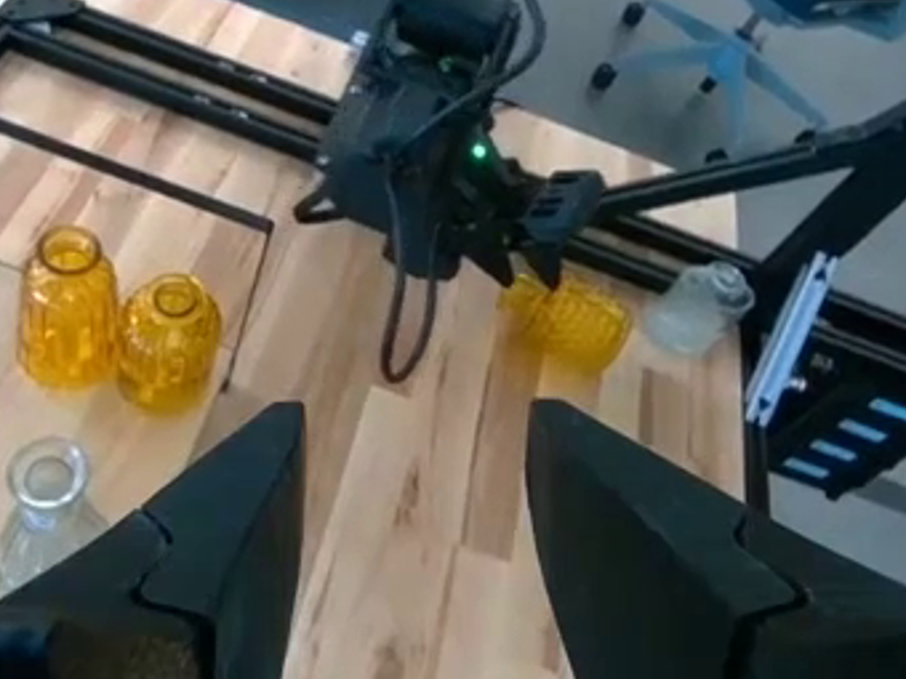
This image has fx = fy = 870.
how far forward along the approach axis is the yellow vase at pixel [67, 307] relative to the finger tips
36.9 centimeters
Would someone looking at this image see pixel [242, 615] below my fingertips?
yes
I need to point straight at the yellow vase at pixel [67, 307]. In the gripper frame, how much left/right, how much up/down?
left: 17.4 centimeters, down: 12.3 centimeters
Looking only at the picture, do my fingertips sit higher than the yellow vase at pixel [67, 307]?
no
